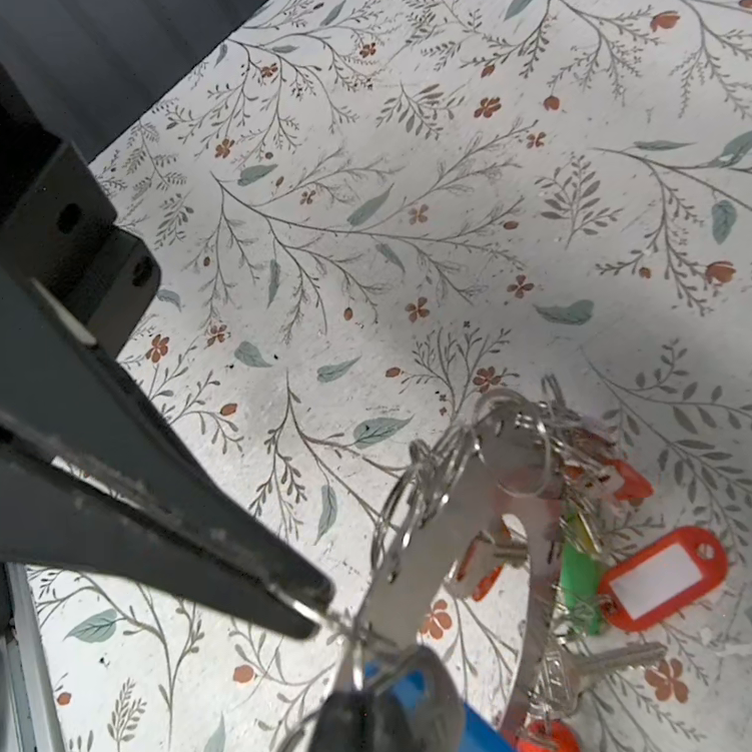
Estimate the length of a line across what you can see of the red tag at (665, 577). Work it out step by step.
True span ≈ 4.6 cm
Edges: (604, 614), (720, 544)
Apparent span = √((720 − 604)² + (614 − 544)²) = 135 px
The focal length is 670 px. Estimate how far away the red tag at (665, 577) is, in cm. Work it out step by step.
Depth = focal length × true span / apparent span = 670 × 4.6 / 135 = 22.8 cm
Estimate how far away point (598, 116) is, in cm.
36.8
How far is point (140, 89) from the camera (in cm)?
65.1
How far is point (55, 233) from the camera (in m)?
0.14
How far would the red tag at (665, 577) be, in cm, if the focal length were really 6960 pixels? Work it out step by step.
Depth = focal length × true span / apparent span = 6960 × 4.6 / 135 = 237.2 cm
